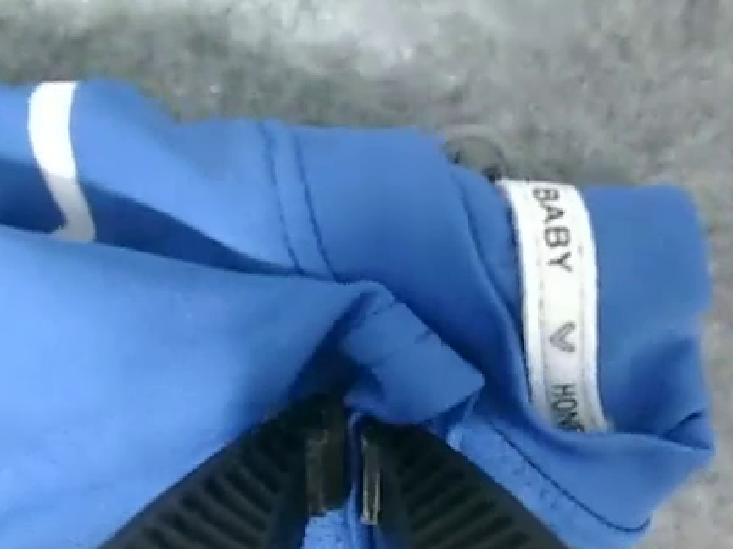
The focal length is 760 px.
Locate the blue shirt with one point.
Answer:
(148, 312)

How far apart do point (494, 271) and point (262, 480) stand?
0.045 m

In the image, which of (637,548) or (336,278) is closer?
(336,278)

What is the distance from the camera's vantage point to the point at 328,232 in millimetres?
114

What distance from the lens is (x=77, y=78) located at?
0.120 metres

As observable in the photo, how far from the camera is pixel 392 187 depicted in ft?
0.367

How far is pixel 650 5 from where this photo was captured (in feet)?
0.365

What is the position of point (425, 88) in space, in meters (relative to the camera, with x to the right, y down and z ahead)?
(0.009, -0.028, 0.117)

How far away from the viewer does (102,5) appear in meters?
0.116

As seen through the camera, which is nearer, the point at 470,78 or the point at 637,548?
the point at 470,78

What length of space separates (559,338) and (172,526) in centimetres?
6.0

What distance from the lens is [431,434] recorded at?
118mm

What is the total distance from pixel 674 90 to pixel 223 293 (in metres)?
0.075

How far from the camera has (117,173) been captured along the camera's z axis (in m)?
0.111

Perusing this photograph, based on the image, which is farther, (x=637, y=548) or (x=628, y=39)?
(x=637, y=548)

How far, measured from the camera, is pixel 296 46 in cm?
11.6

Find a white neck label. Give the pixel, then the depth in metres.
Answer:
(555, 302), 0.113 metres

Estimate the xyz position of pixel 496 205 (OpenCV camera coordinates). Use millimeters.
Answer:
(19, -10, 114)
